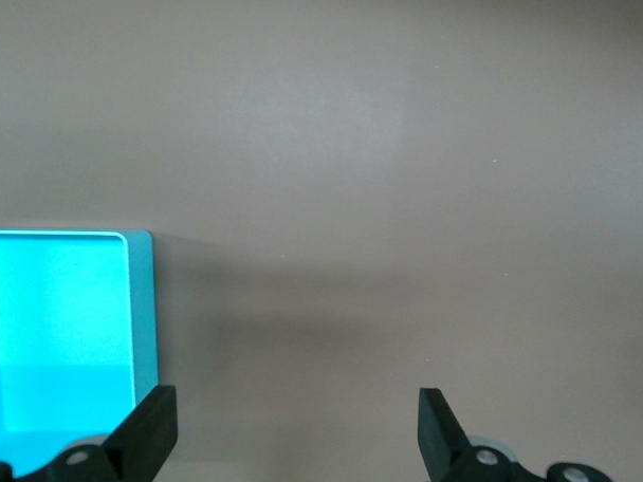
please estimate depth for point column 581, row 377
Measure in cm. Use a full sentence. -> The range from the camera to point column 581, row 377 is 62.8 cm.
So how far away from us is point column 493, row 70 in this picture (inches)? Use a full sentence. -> Seen from the camera, point column 493, row 70 lies at a depth of 22.2 in.
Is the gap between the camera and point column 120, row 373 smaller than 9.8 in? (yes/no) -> No.
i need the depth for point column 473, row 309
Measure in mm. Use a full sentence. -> Point column 473, row 309 sits 608 mm from the camera.
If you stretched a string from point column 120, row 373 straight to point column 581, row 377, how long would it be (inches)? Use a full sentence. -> distance from point column 120, row 373 to point column 581, row 377 is roughly 27.6 in
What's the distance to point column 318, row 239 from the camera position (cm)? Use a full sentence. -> The camera sees point column 318, row 239 at a depth of 58.6 cm.
